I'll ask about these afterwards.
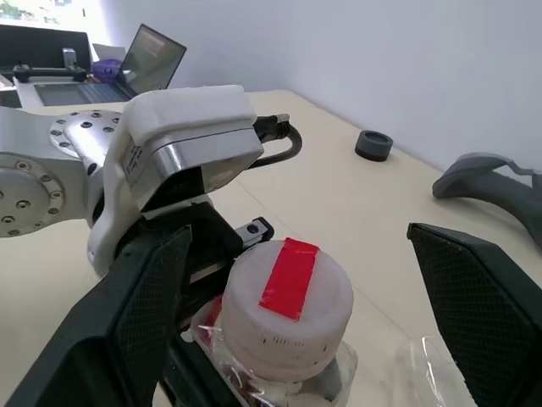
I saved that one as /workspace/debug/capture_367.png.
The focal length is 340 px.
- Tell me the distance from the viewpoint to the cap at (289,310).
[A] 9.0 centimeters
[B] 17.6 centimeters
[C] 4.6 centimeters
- A
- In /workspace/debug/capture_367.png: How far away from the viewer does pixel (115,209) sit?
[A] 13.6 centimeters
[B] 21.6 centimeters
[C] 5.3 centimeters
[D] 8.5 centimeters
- A
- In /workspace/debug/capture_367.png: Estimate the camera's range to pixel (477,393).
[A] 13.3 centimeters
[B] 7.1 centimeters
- B
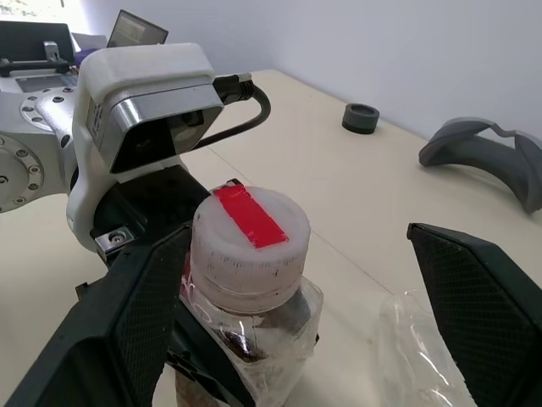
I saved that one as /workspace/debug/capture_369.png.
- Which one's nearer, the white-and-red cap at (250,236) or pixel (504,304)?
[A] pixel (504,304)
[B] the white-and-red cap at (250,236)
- A
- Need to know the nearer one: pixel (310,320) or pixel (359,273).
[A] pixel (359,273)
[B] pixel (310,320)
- B
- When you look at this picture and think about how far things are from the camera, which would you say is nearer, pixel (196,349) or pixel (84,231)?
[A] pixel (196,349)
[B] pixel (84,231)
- A
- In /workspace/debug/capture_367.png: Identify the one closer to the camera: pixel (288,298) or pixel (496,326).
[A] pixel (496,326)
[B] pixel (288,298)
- A
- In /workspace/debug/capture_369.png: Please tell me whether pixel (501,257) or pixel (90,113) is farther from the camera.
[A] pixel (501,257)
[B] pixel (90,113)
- B
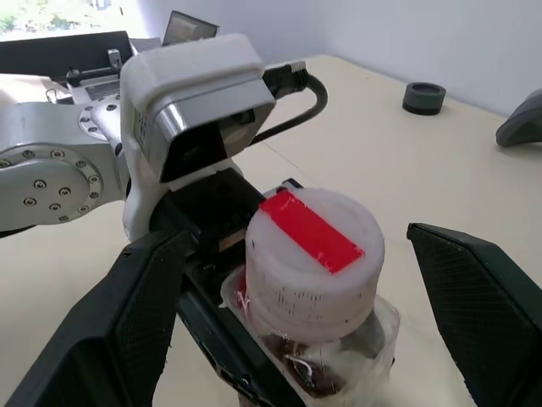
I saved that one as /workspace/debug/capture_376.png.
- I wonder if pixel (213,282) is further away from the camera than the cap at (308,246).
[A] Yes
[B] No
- A
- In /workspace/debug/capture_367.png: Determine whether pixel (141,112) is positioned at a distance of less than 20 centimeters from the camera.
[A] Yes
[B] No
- A
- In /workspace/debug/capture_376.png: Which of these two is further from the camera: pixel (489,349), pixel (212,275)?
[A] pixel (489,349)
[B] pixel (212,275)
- B
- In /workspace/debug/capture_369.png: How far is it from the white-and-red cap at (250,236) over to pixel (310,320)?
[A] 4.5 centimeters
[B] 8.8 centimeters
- A
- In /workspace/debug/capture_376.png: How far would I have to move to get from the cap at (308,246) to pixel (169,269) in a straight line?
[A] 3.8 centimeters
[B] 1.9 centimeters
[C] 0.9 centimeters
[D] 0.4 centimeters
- A
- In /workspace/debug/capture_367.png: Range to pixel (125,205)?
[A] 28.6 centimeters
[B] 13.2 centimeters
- B
